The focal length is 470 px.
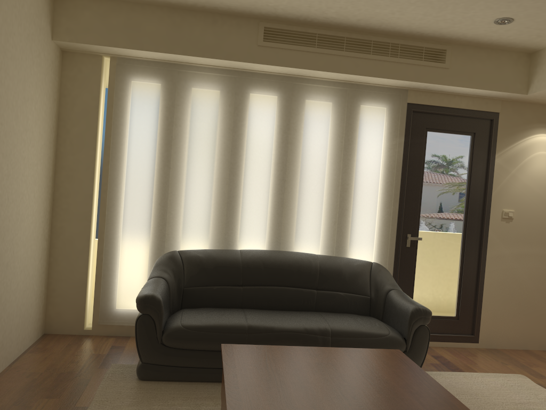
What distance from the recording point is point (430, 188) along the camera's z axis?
4.89 metres

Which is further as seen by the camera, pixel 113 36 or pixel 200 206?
pixel 200 206

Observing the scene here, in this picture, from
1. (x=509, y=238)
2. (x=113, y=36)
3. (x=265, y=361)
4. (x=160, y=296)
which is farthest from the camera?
(x=509, y=238)

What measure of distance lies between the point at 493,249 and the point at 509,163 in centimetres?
91

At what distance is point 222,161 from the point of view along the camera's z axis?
4.51 m

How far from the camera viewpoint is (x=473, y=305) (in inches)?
196

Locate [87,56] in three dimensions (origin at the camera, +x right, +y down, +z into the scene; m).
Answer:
(-1.70, -1.36, 4.33)

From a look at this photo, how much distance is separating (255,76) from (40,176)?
6.95 feet

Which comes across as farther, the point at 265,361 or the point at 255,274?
the point at 255,274

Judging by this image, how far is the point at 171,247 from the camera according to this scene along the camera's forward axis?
4.48 m

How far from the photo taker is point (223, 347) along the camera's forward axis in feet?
9.64

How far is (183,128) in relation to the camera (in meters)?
4.45

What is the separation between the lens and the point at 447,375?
13.4 feet

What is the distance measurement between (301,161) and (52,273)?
8.38 feet

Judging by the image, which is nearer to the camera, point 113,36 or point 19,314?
point 19,314

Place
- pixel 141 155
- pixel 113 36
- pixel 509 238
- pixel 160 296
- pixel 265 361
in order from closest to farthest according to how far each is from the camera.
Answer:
pixel 265 361, pixel 160 296, pixel 113 36, pixel 141 155, pixel 509 238

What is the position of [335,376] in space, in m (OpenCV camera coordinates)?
(0.34, 0.94, 2.60)

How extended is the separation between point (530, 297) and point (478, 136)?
1.80 metres

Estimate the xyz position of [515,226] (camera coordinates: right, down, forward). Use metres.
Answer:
(2.56, 0.23, 4.98)

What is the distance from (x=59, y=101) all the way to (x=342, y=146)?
2.68 metres

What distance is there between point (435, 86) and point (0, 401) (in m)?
4.36

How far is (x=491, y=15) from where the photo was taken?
3.77 m

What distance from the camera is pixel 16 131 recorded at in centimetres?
341
